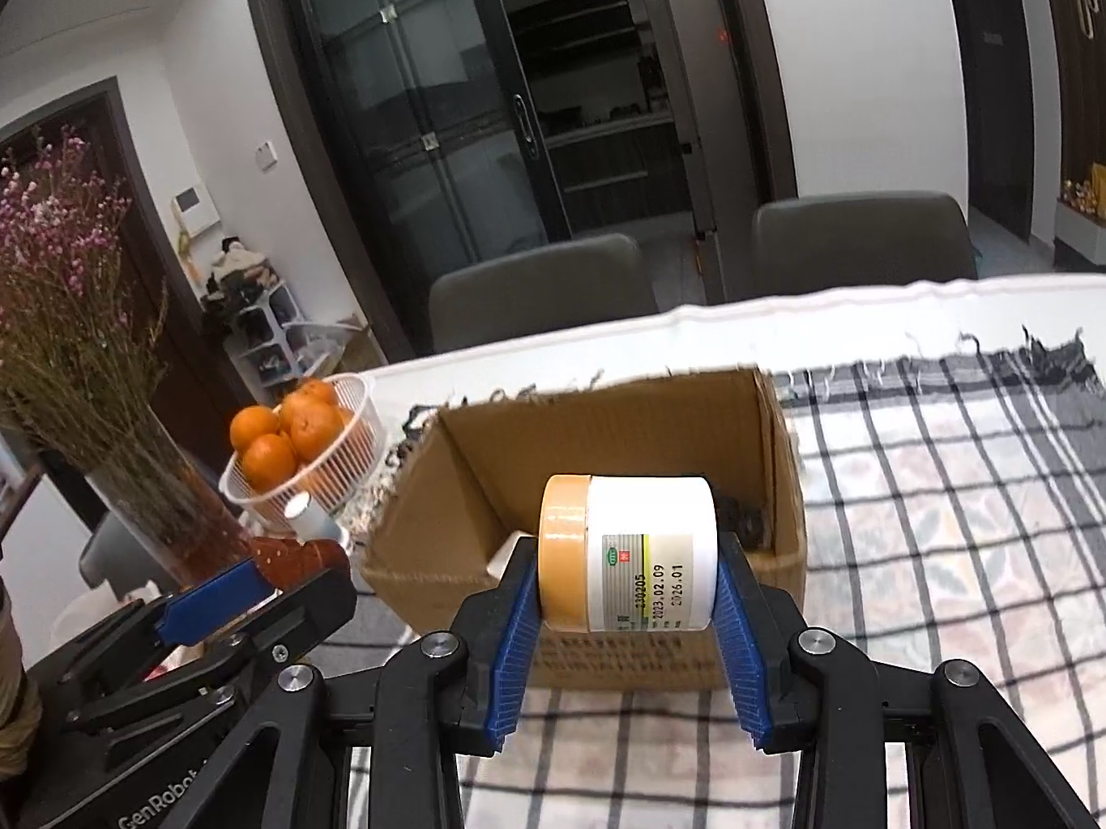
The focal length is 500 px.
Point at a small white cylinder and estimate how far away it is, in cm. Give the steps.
Pixel: (646, 562)
Edge pixels: (540, 553), (716, 555)
Size in the image = sqrt((716 - 540)^2 + (555 - 553)^2) = 176 px
Real size ≈ 3.6 cm
Depth = focal length * real size / size in the image = 500 * 3.6 / 176 = 10.2 cm
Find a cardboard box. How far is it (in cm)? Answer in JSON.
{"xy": [475, 478], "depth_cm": 38.0}
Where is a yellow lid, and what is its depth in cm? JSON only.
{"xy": [560, 551], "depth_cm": 9.9}
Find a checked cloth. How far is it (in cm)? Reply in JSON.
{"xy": [988, 519], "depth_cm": 32.0}
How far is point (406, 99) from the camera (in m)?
1.269
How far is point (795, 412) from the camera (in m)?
0.478
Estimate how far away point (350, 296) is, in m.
1.642
